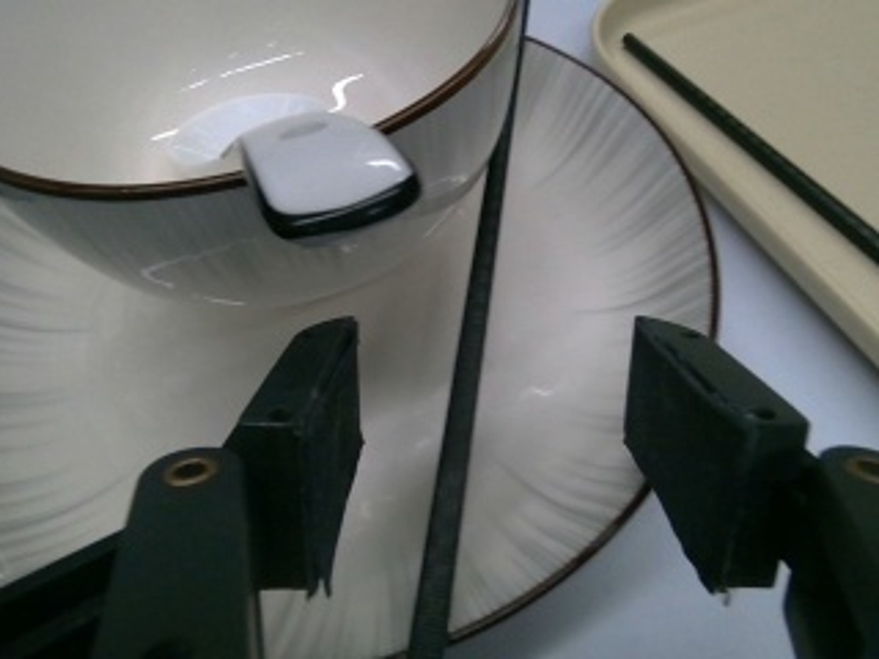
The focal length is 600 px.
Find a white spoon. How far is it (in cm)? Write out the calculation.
Location: (325, 171)
Endpoints: (254, 192), (399, 151)
Apparent size = √((399 - 254)² + (192 - 151)²) = 151 px
Physical size ≈ 1.7 cm
Distance = focal length · physical size / apparent size = 600 · 1.7 / 151 = 6.8 cm
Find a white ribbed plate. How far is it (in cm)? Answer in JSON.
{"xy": [59, 399], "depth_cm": 14.4}
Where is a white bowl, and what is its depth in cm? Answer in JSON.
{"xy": [223, 83], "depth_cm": 16.2}
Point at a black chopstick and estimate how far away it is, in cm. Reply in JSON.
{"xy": [471, 358], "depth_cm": 14.3}
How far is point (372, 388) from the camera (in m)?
0.14
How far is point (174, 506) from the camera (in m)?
0.06
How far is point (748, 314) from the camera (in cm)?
15.3
